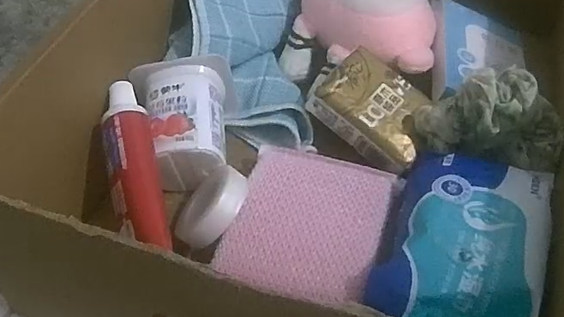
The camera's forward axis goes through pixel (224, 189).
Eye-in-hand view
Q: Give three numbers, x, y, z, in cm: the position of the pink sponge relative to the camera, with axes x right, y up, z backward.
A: 4.4, -1.7, -33.3
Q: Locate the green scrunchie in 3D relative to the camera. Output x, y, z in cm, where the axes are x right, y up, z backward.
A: 14.8, 4.3, -32.7
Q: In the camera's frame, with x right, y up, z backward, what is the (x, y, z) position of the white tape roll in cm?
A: -0.6, -1.1, -33.6
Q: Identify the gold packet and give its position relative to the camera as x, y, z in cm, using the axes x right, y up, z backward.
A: 8.5, 4.6, -37.1
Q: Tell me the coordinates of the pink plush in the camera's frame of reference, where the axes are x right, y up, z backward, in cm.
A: 9.2, 11.6, -40.3
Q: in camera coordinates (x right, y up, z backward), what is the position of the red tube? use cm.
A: -4.6, 1.0, -33.3
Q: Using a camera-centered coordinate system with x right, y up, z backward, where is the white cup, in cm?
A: -2.4, 4.0, -35.9
